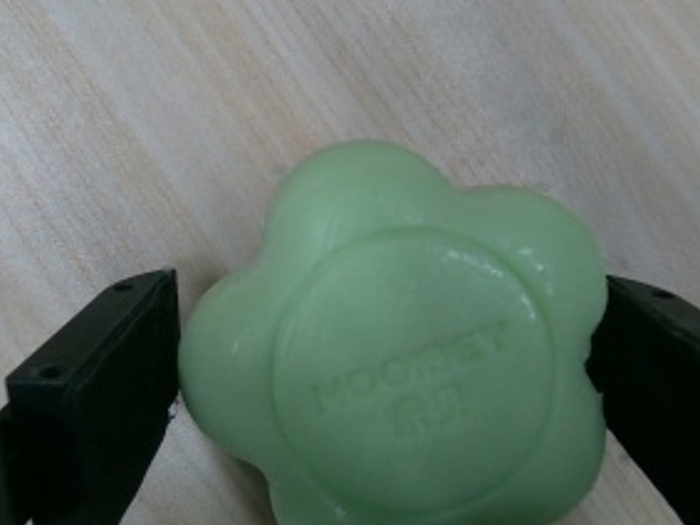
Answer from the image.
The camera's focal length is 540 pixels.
Q1. From the surface at (347, 511), how far is the surface at (681, 303), in centimeters?
A1. 5.6 cm

Q2. From the surface at (399, 300), how far is the surface at (129, 199), in centimeters?
A2. 6.4 cm

Q3. From the surface at (592, 125), how far is the surface at (335, 65), in centimeters?
A3. 5.3 cm

Q4. Measured from the camera, is the surface at (592, 125) farther than the surface at (411, 199)? Return a boolean.
A4. true

Q5. closer to camera: the surface at (335, 65) or the surface at (347, 511)?
A5. the surface at (347, 511)

Q6. Tell me the distance between the camera and the surface at (129, 199). (in centimeters)
A6. 10.2 cm

Q7. Given 15 cm, is the surface at (399, 300) nearer the camera than that? Return a boolean.
A7. true

Q8. I need to know if the surface at (681, 303) is closer than 10 cm to the camera. Return a boolean.
A8. true

